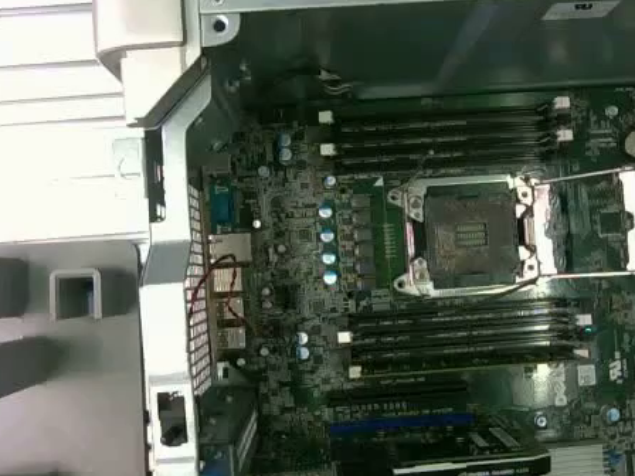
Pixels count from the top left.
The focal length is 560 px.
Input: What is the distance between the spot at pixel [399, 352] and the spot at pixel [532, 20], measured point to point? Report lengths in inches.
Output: 8.0 in
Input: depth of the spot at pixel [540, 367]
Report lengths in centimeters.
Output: 35.4 cm
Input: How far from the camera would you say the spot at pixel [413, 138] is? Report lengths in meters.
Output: 0.362 m
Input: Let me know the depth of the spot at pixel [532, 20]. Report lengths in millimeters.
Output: 262 mm
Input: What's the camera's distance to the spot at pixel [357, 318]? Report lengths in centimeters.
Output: 35.2 cm
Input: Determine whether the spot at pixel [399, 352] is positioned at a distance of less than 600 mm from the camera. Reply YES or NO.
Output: YES
